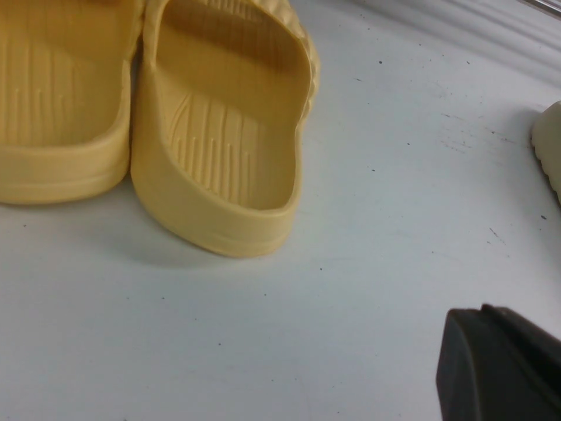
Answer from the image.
Is the spot at pixel <98, 324> out past 300mm from the camera? Format: JSON
=> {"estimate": false}
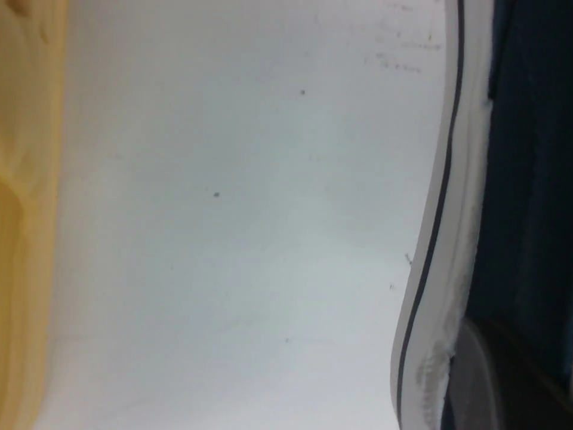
Is the spot at pixel <295, 286> out past 90mm from the camera? Format: JSON
=> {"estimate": true}
